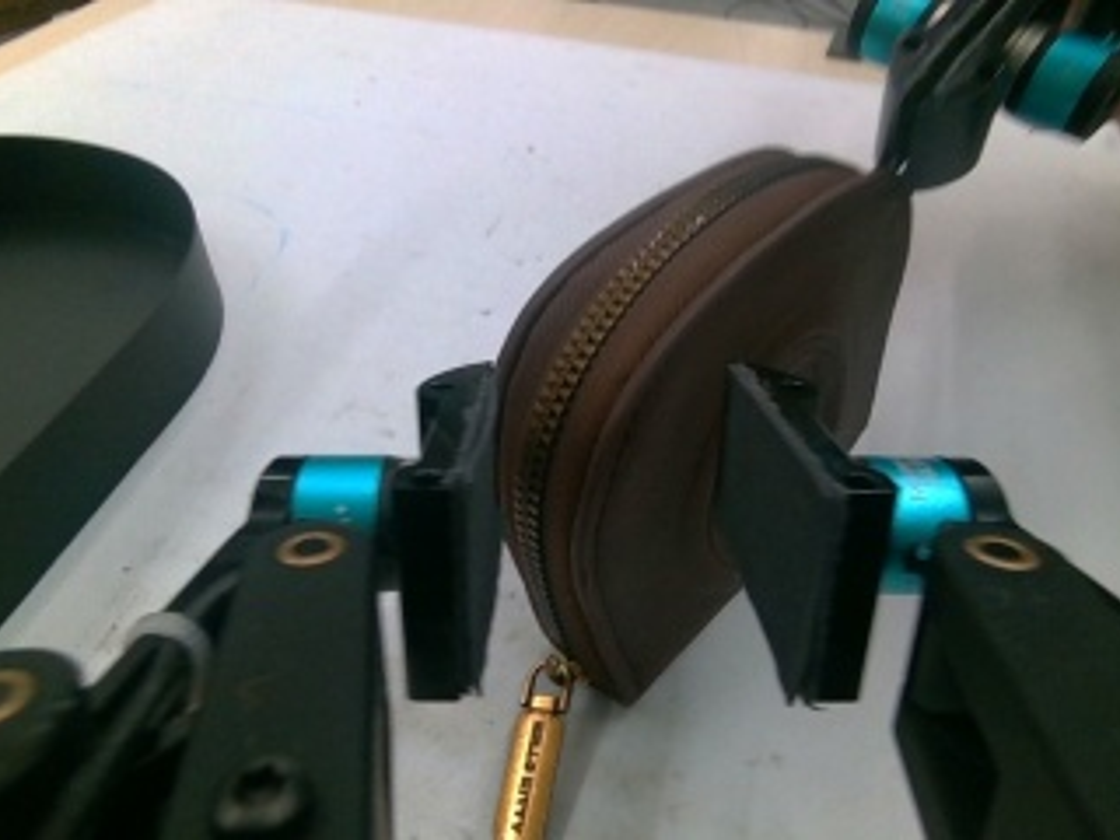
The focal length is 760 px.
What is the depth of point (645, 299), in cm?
10.3
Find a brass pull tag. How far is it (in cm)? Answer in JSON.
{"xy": [523, 799], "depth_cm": 13.9}
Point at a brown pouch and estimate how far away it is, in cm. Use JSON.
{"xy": [747, 271], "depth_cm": 10.5}
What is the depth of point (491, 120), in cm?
33.1
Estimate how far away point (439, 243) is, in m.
0.27
